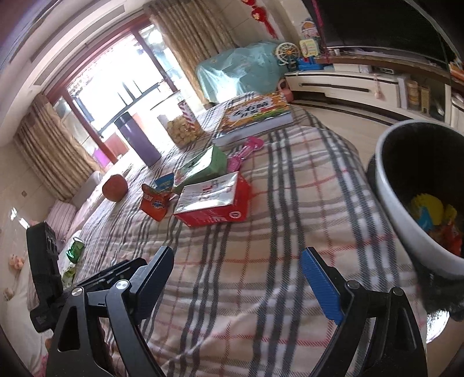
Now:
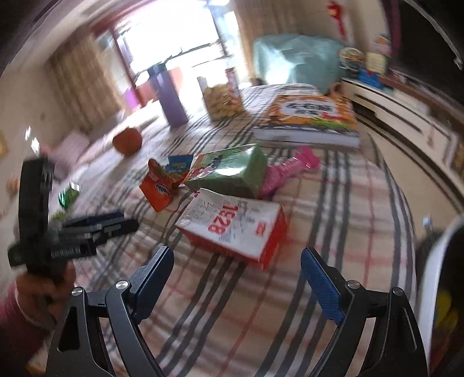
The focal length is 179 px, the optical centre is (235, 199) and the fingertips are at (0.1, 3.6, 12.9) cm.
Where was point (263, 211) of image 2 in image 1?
[228, 179]
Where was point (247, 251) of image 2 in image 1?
[224, 204]
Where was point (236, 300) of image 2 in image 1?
[231, 246]
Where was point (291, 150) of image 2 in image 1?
[244, 144]
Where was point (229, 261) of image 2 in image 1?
[219, 225]
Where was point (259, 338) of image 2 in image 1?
[257, 265]
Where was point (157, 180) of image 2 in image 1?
[152, 199]
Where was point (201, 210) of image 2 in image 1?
[189, 198]
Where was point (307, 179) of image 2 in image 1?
[258, 155]
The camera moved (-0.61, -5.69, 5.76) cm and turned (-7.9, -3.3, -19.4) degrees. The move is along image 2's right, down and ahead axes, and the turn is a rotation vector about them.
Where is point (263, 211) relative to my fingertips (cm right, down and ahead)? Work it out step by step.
In image 1: (228, 179)
Lens distortion: small
Without the rotation = (228, 179) rotated by (7.9, 3.3, 19.4) degrees = (250, 154)
Disparity in y = 154 - 211 = -57 px
Pixels from centre = 154 - 199 = -45 px
Depth = (focal length * move down - pixels from centre * move ahead) / disparity = (179 * (-5.69) - (-45) * 5.76) / (-57) = (-1018.51 - (-259.2)) / (-57) = -759.31 / (-57) = 13.3 cm
Right of the camera = (x - centre x) * depth / focal length = (263 - 235) * 13.3 / 179 = 2.1 cm
Down from the camera = (y - centre y) * depth / focal length = (211 - 199) * 13.3 / 179 = 0.9 cm
Offset = (right, down, depth) - fingertips = (2.1, 0.9, 13.3) - (0.1, 3.6, 12.9) = (2.0, -2.7, 0.4) cm
Between the fingers? no
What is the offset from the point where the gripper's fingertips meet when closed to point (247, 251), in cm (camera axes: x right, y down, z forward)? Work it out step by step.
In image 1: (224, 204)
Lens distortion: small
Without the rotation = (224, 204) rotated by (7.9, 3.3, 19.4) degrees = (237, 177)
Disparity in y = 177 - 251 = -74 px
Pixels from centre = 177 - 199 = -22 px
Depth = (focal length * move down - pixels from centre * move ahead) / disparity = (179 * (-5.69) - (-22) * 5.76) / (-74) = (-1018.51 - (-126.72)) / (-74) = -891.79 / (-74) = 12.1 cm
Right of the camera = (x - centre x) * depth / focal length = (247 - 235) * 12.1 / 179 = 0.8 cm
Down from the camera = (y - centre y) * depth / focal length = (251 - 199) * 12.1 / 179 = 3.5 cm
Offset = (right, down, depth) - fingertips = (0.8, 3.5, 12.1) - (0.1, 3.6, 12.9) = (0.7, -0.1, -0.8) cm
Between the fingers? yes
